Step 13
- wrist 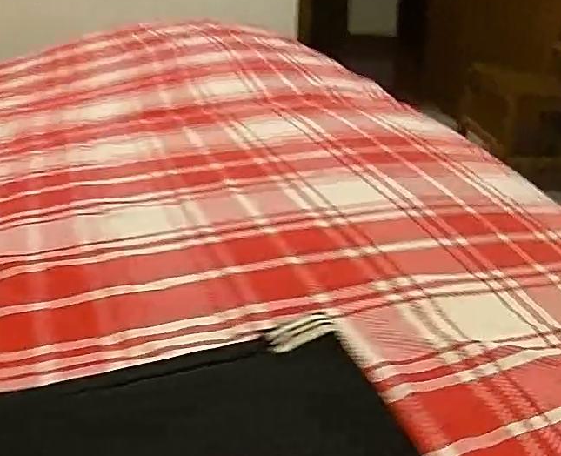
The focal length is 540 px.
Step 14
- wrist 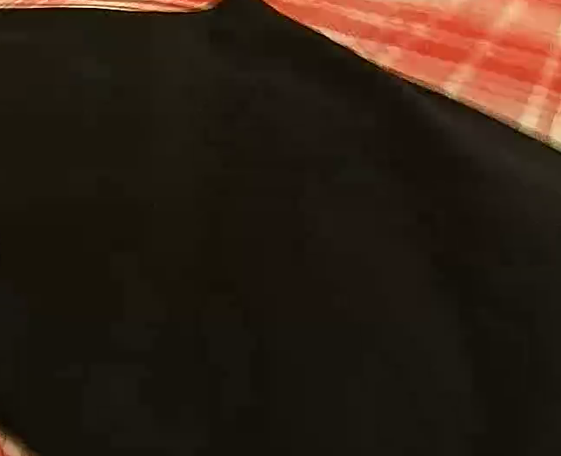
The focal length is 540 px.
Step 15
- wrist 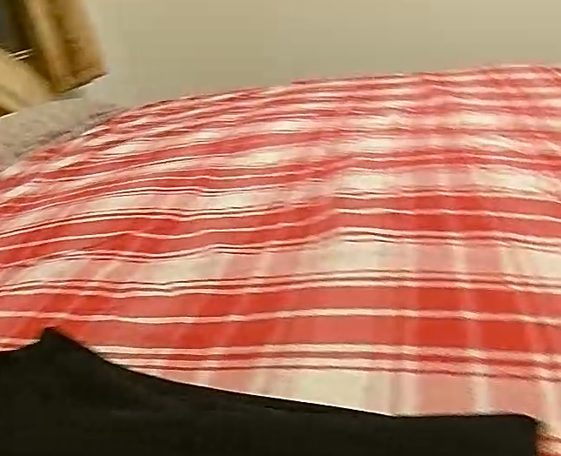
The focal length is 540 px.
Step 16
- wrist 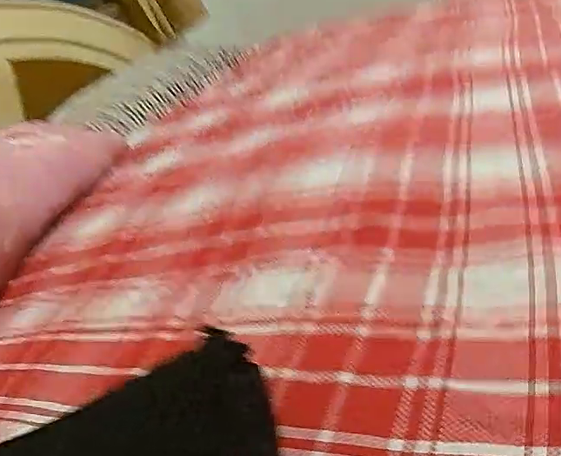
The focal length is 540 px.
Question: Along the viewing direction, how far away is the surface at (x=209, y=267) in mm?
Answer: 472 millimetres.

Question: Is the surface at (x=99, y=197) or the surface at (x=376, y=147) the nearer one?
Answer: The surface at (x=376, y=147).

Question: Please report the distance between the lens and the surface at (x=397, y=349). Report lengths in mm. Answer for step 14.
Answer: 139 millimetres.

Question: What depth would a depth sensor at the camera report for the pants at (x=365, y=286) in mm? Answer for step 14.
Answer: 153 millimetres.

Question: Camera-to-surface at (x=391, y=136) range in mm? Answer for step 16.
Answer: 566 millimetres.

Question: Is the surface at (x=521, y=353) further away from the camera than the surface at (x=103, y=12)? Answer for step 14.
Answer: No.

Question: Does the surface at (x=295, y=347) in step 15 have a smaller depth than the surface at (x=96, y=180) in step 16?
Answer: Yes.

